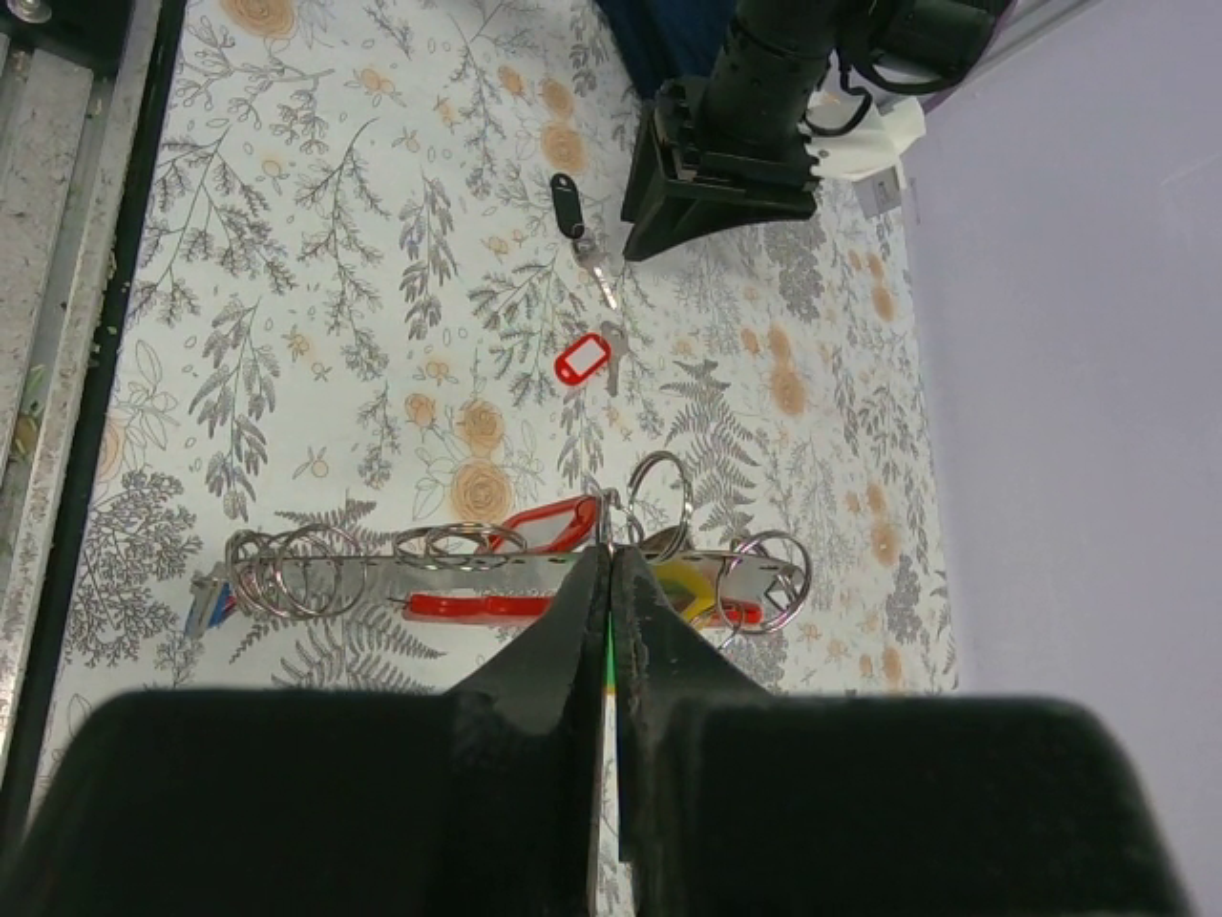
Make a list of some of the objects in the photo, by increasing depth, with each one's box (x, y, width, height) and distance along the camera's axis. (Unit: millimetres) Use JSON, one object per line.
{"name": "red key tag", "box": [554, 332, 57, 54], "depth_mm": 489}
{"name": "black key fob", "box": [550, 174, 36, 67], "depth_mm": 508}
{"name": "silver key", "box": [600, 321, 30, 76], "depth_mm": 515}

